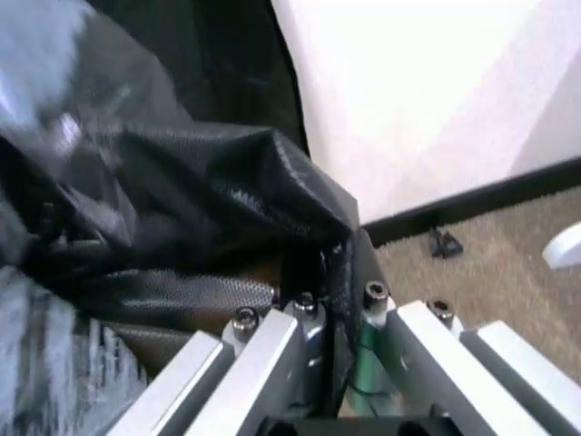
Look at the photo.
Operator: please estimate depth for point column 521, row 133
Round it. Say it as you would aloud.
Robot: Eighteen inches.
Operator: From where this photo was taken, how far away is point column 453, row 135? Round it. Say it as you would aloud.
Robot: Eighteen inches.
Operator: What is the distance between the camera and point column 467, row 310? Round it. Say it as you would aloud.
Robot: Eighteen inches.
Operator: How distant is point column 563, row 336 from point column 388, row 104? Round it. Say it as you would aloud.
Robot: Fourteen inches.
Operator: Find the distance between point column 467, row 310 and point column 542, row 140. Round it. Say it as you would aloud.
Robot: Nine inches.
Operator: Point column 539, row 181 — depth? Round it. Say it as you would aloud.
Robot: Twenty inches.
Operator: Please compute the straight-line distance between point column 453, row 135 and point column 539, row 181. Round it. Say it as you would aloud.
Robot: Seven inches.
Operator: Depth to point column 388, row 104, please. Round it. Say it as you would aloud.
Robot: Seventeen inches.
